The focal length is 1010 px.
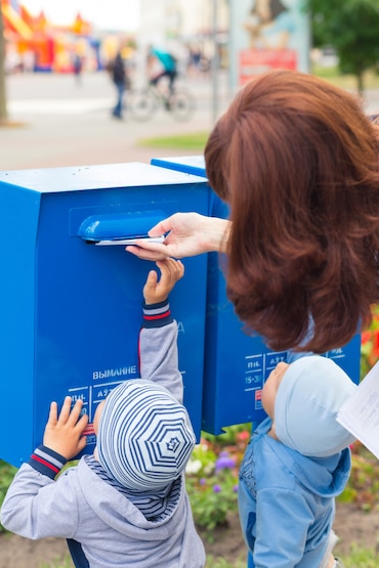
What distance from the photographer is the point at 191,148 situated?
41.8 feet

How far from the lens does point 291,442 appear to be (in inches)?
86.8

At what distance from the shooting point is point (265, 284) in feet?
5.12

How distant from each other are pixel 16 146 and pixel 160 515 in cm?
1200

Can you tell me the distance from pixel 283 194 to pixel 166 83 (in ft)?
63.5

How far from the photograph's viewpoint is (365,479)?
12.7ft

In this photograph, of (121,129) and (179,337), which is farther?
(121,129)

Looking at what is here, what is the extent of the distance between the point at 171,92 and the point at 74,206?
17465 mm

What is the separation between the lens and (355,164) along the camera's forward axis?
156cm

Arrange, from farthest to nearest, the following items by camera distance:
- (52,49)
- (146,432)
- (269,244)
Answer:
(52,49), (146,432), (269,244)

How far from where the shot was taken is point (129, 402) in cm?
206

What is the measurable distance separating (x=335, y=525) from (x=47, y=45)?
50.3 m

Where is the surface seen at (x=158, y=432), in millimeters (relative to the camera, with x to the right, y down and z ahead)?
(-63, 297, 2026)

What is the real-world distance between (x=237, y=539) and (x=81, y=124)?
49.2 ft

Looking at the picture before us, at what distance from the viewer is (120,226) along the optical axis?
2.06 meters

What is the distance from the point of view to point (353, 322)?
1.61 metres

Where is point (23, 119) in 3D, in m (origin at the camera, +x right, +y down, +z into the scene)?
(-3.15, -3.12, 19.12)

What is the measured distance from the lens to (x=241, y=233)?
1.56 m

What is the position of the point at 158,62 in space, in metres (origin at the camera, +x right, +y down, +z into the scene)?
(-0.64, -4.52, 20.68)

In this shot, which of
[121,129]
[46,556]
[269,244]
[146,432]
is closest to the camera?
[269,244]

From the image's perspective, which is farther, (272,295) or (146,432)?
(146,432)

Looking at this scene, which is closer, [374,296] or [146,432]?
[374,296]

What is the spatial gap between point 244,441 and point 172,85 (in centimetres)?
1587
